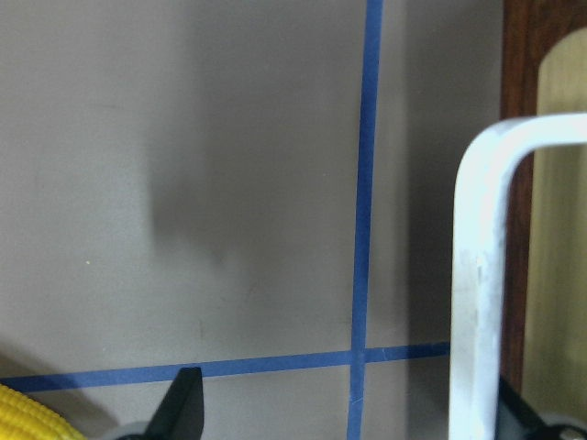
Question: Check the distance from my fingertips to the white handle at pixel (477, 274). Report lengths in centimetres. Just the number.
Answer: 6.5

